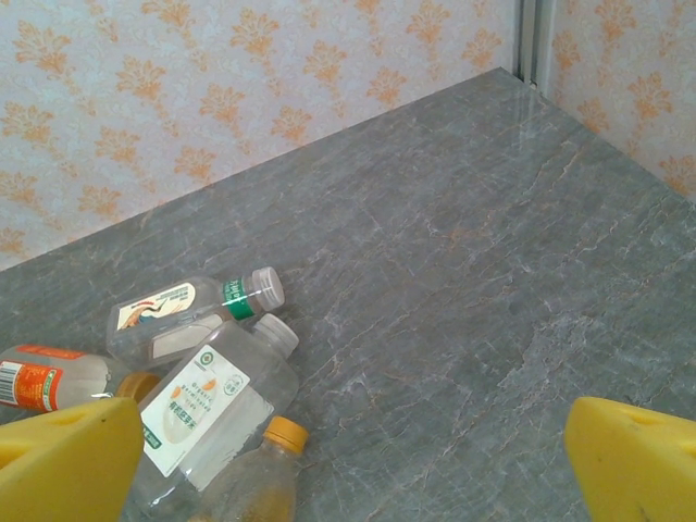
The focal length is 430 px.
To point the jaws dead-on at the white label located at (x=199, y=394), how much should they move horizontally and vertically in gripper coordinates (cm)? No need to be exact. 12 to the left / 17 down
